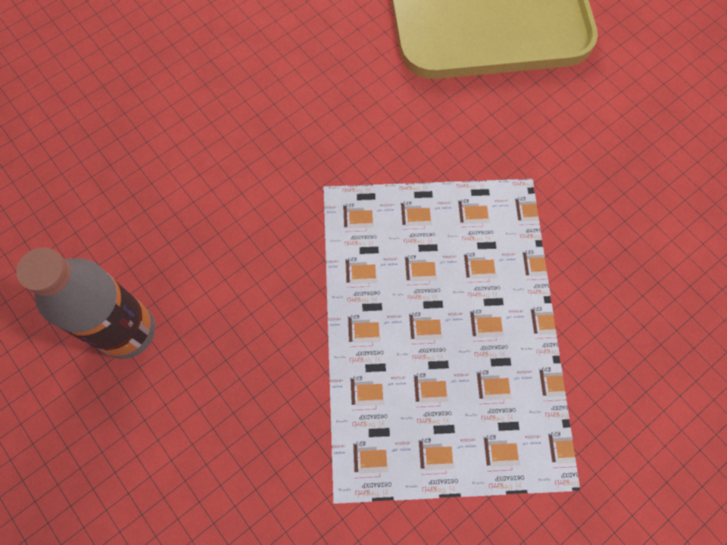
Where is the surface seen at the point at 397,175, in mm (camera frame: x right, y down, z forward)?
(34, -98, 635)

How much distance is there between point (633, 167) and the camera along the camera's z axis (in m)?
0.64

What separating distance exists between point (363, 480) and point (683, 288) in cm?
35.0

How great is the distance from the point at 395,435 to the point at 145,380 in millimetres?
228

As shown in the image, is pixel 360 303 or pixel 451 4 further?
pixel 451 4

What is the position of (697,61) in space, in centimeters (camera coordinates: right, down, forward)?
(36.3, -22.9, 68.6)

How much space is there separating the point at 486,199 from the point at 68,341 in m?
0.42

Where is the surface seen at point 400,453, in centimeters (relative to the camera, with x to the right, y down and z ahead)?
(3.2, 15.7, 54.6)

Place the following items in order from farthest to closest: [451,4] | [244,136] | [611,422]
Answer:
[451,4] → [244,136] → [611,422]

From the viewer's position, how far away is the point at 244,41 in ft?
2.25

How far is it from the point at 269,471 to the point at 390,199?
0.28 metres

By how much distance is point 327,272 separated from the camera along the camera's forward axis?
0.60m

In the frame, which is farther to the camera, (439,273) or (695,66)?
(695,66)

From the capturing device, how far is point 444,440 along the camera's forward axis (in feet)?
1.81

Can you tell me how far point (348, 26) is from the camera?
69.5 centimetres

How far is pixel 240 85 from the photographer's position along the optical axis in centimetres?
66.8

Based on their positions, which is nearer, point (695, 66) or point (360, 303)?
point (360, 303)

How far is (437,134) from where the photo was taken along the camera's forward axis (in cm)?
65.2

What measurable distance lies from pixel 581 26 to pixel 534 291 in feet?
1.04

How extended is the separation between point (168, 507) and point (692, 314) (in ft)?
1.64

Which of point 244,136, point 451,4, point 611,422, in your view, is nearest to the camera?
point 611,422

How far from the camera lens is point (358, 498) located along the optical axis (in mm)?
534

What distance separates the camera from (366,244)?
61.0 centimetres
